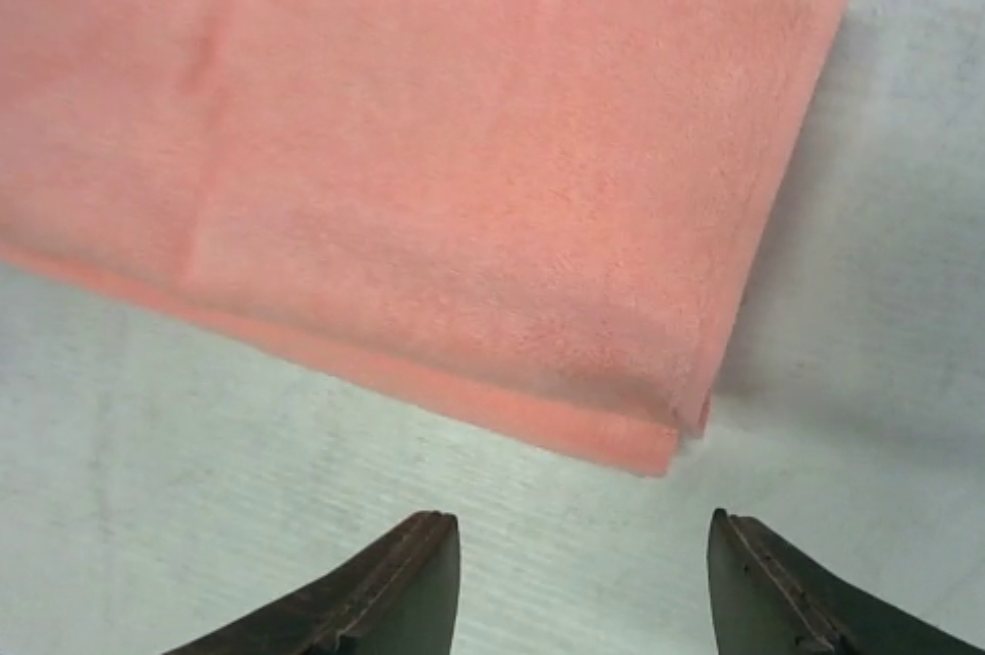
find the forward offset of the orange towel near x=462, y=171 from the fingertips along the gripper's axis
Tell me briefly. Estimated 101 millimetres.
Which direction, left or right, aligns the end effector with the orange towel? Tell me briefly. Left, judging by the image.
